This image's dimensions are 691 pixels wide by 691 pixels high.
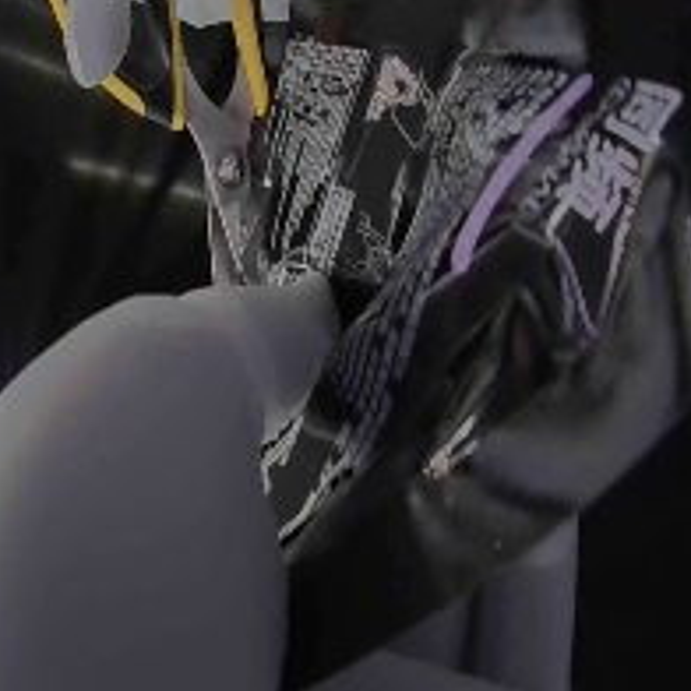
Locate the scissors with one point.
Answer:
(252, 26)

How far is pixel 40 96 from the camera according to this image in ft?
3.239

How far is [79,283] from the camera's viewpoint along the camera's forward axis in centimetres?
125.2

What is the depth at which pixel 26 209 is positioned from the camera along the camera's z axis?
1102 mm

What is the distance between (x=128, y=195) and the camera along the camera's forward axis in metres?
1.172

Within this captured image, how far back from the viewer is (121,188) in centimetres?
115.8

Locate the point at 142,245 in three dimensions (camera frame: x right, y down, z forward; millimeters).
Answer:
(-556, -235, 1249)

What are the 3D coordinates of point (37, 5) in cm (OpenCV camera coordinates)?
(-68.3, -68.4, 88.1)

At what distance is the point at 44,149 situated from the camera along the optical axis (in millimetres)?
1049

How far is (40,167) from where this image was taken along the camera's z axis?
106.6cm

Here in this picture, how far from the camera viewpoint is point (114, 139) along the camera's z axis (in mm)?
1091
